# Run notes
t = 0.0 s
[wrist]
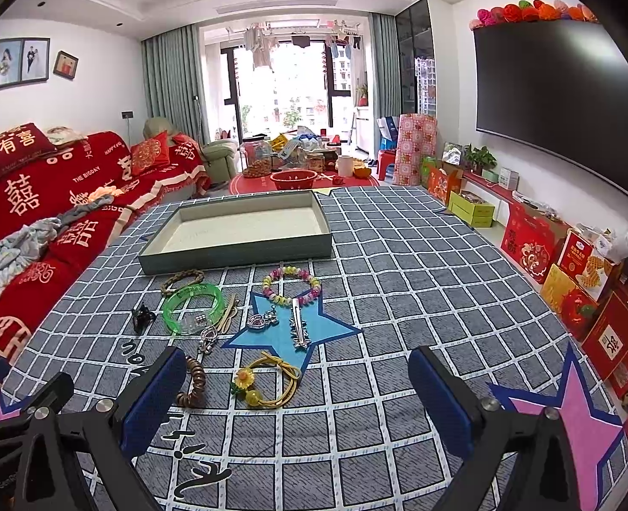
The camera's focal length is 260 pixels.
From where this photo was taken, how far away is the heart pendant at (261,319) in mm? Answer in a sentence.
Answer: Relative to the camera, the heart pendant at (261,319) sits at a depth of 265 millimetres.
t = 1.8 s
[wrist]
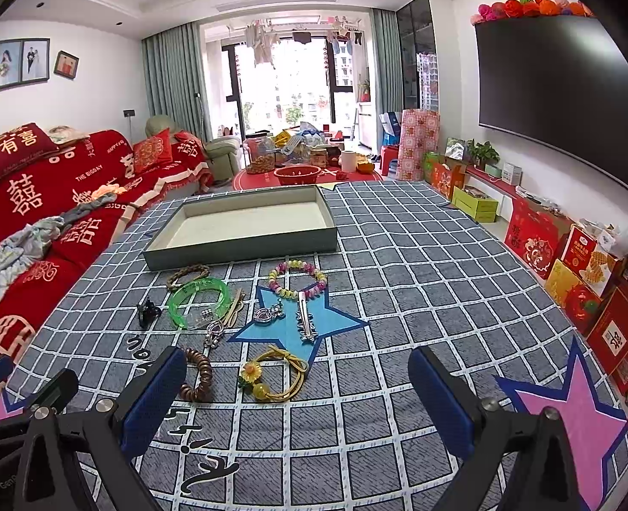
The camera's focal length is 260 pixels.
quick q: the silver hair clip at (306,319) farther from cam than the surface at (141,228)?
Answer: no
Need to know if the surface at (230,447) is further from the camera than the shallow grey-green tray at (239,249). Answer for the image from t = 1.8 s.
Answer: no
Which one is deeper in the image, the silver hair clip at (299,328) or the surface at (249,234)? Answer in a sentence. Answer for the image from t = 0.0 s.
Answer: Of the surface at (249,234) and the silver hair clip at (299,328), the more remote from the camera is the surface at (249,234).
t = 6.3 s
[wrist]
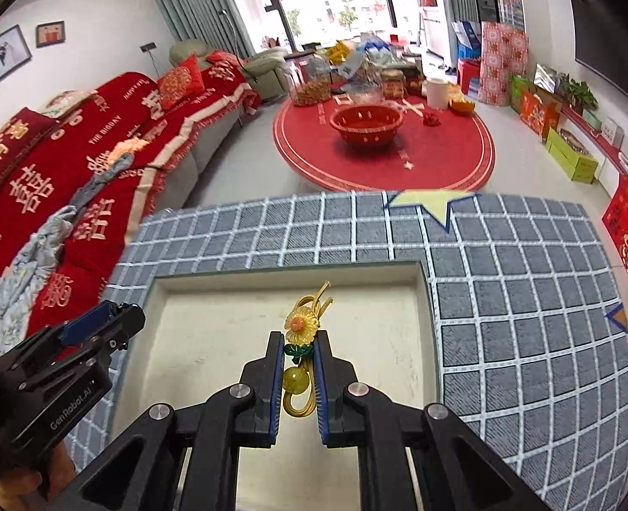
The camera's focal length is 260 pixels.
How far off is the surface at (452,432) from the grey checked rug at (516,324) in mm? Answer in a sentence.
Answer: Measured in 3D, the distance from the grey checked rug at (516,324) to the surface at (452,432) is 206 millimetres.
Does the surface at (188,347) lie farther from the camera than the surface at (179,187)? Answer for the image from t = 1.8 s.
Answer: no
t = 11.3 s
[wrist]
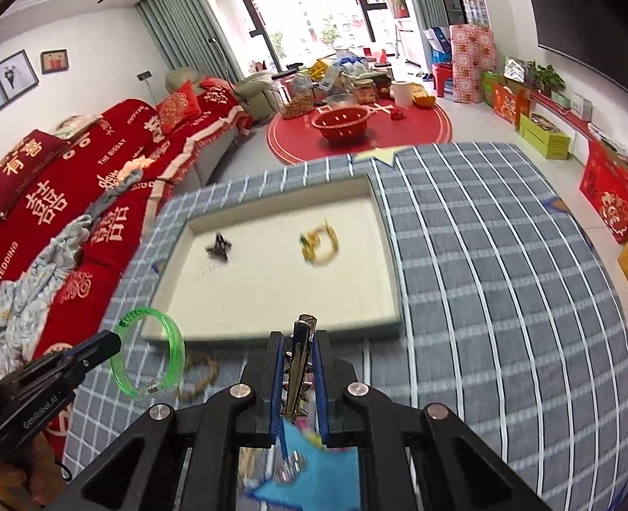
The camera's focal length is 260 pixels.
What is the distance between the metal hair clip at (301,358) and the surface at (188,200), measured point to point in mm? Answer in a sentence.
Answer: The direct distance between the metal hair clip at (301,358) and the surface at (188,200) works out to 510 millimetres.
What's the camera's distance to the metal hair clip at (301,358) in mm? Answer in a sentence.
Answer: The picture puts the metal hair clip at (301,358) at a depth of 111 millimetres.
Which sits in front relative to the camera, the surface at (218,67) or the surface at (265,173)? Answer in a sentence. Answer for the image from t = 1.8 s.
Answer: Between the surface at (218,67) and the surface at (265,173), the one more in the foreground is the surface at (265,173).
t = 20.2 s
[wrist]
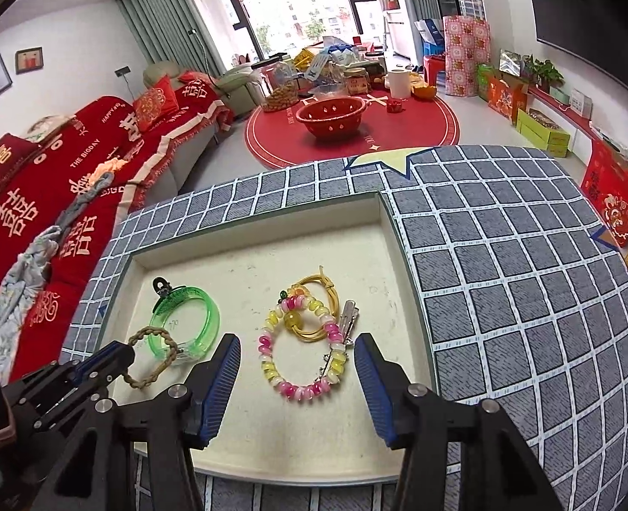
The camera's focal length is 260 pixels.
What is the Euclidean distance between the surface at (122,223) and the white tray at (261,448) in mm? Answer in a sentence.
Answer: The white tray at (261,448) lies at a distance from the surface at (122,223) of about 459 millimetres.
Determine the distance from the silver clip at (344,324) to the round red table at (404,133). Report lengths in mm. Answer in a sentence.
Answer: Measured in 3D, the distance from the silver clip at (344,324) to the round red table at (404,133) is 576 millimetres.
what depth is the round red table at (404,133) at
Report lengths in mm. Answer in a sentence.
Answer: The round red table at (404,133) has a depth from the camera of 582 millimetres.
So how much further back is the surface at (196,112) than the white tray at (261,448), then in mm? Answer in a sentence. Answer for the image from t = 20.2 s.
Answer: The camera's distance to the surface at (196,112) is greater than its distance to the white tray at (261,448) by 1380 millimetres.
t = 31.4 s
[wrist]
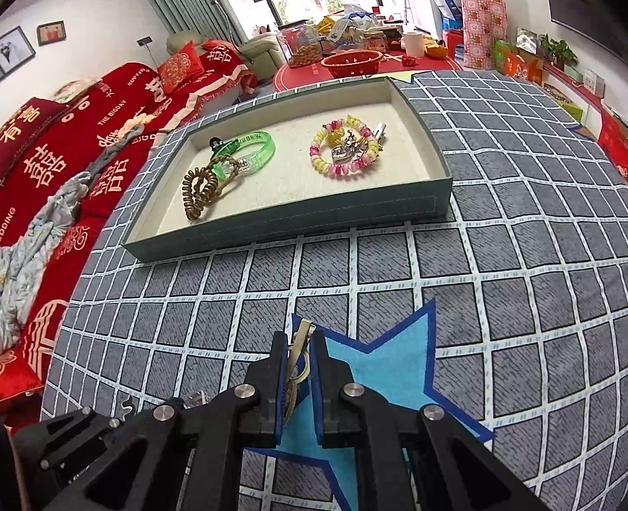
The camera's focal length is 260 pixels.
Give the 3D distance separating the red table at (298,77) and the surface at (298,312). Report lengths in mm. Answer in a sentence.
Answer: The Euclidean distance from the red table at (298,77) to the surface at (298,312) measures 931 millimetres.
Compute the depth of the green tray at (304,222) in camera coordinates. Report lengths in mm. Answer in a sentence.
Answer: The green tray at (304,222) is at a depth of 183 millimetres.
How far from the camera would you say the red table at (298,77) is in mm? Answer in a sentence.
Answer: The depth of the red table at (298,77) is 797 millimetres.
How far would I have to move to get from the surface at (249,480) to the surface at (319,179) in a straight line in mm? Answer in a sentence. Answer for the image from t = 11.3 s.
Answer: The Euclidean distance from the surface at (249,480) to the surface at (319,179) measures 417 millimetres.
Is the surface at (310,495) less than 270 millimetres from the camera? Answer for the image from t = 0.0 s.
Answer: yes
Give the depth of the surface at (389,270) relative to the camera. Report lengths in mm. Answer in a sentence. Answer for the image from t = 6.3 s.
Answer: The distance between the lens and the surface at (389,270) is 222 millimetres.
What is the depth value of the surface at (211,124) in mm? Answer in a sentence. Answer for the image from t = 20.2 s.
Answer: The estimated depth of the surface at (211,124) from the camera is 1762 millimetres.
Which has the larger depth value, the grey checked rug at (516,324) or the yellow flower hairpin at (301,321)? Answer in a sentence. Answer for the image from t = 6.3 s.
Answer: Comparing the yellow flower hairpin at (301,321) and the grey checked rug at (516,324), the more distant object is the grey checked rug.
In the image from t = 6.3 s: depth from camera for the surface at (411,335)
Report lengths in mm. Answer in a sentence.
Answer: The distance between the lens and the surface at (411,335) is 207 millimetres.
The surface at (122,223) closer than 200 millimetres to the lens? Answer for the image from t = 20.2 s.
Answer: no
